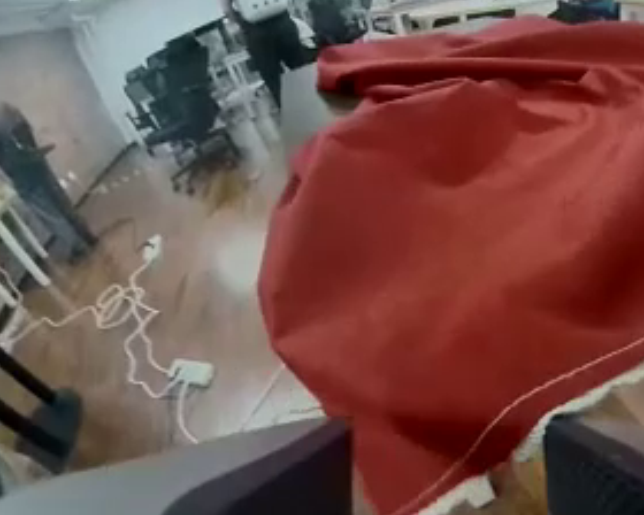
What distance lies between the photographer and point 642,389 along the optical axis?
60.7 cm

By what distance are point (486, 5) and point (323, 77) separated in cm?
156.1

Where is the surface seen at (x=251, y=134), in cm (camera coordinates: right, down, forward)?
(-78.7, -128.3, 374.1)

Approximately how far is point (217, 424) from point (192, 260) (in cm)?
113.4

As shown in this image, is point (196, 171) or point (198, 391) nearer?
point (198, 391)

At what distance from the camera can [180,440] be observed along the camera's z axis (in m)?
1.224

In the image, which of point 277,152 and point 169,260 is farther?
point 277,152

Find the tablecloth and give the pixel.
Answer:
(548, 228)

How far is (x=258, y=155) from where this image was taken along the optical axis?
3.134 m

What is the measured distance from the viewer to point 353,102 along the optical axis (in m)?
0.614

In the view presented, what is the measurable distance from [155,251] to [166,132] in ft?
3.926

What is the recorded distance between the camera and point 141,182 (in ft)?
13.155

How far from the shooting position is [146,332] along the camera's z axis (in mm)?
1776

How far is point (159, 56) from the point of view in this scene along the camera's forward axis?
2.988 meters

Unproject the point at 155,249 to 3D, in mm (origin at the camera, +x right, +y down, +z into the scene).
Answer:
(-1146, -46, 2464)

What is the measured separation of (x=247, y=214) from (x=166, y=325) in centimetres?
85.0

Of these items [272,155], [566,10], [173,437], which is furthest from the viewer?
[272,155]

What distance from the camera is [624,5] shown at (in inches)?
40.42
